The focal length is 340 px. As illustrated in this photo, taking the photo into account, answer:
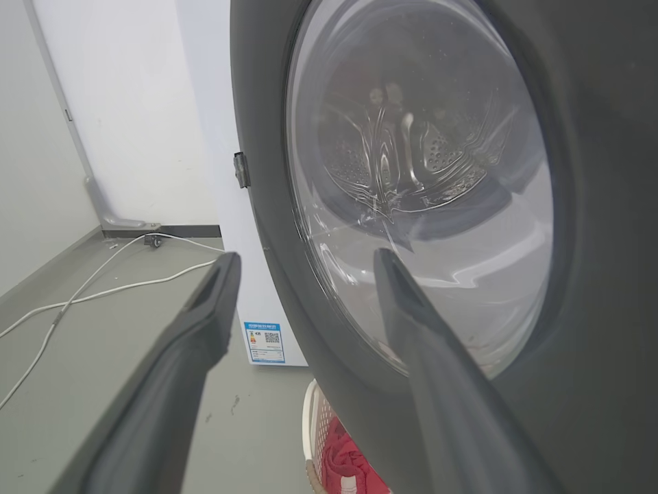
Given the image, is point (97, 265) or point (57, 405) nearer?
point (57, 405)

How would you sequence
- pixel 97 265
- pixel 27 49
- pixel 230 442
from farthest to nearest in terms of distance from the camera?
pixel 97 265 > pixel 27 49 > pixel 230 442

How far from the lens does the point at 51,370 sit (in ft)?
2.439

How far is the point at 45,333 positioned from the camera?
842 mm

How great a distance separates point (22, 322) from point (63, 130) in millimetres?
599

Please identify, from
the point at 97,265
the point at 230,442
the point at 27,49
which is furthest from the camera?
the point at 97,265

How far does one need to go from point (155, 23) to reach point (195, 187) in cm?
48.8

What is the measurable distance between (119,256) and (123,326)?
0.386 m

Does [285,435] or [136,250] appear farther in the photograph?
[136,250]

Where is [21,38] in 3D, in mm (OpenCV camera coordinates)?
(-856, -580, 855)

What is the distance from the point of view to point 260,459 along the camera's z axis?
566mm

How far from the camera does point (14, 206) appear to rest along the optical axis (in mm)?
874

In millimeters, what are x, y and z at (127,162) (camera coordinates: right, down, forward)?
(-688, -286, 1115)

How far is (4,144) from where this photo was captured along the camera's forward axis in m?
0.838

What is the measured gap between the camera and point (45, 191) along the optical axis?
0.974 meters

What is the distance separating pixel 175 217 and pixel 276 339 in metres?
0.784

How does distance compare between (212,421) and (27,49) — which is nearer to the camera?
(212,421)

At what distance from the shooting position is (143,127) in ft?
3.423

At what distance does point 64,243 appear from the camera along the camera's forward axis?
1049 millimetres

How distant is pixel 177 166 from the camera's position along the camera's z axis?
3.625ft

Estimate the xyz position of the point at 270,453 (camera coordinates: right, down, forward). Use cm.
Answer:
(-10.1, 35.1, 57.4)

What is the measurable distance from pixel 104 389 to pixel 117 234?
0.717 meters

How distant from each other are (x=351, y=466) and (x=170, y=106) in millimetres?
1043
